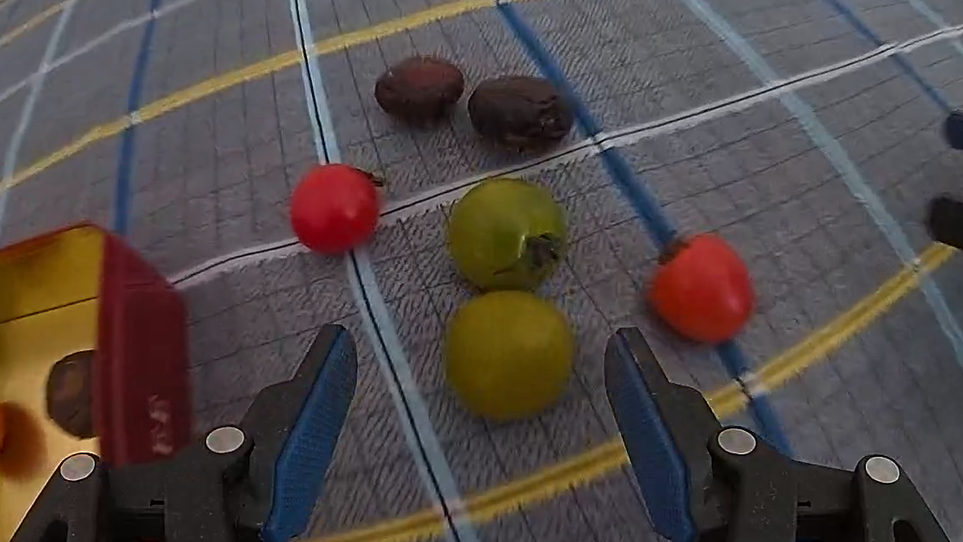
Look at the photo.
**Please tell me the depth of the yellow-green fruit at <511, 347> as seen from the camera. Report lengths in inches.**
5.2 inches

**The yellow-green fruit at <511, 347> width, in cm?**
3.5 centimetres

